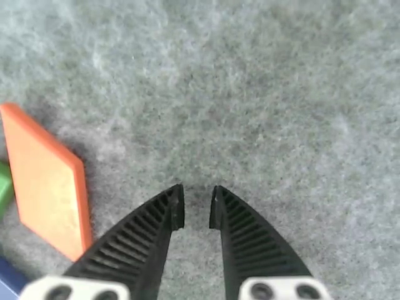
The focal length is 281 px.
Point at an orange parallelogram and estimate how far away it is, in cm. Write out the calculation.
Location: (46, 181)
Edge pixels: (13, 186), (84, 174)
Apparent span = sqrt((84 - 13)^2 + (186 - 174)^2) = 72 px
True span ≈ 2.7 cm
Distance = focal length * true span / apparent span = 281 * 2.7 / 72 = 10.5 cm
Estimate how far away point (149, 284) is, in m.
0.085
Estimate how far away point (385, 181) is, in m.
0.126
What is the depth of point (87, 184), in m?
0.121
